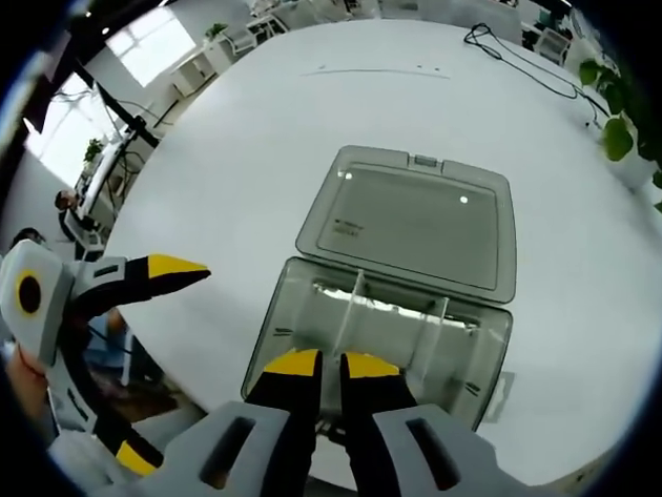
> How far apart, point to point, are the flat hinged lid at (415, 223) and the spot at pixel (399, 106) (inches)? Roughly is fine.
Straight line: 8 inches.
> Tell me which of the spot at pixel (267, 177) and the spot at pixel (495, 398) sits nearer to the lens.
I'd say the spot at pixel (495, 398).
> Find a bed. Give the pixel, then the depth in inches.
I can't tell, because I don't see any bed.
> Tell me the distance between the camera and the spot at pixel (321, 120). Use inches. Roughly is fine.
The spot at pixel (321, 120) sits about 11 inches away.
